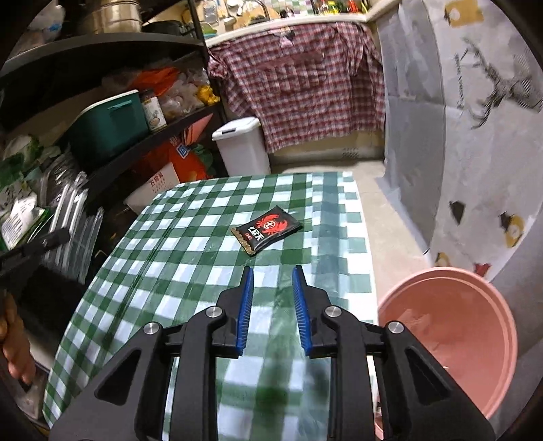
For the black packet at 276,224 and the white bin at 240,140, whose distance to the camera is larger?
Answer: It would be the white bin.
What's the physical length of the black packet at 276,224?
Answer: I'd say 86 mm.
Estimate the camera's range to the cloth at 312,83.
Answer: Roughly 817 mm from the viewpoint.
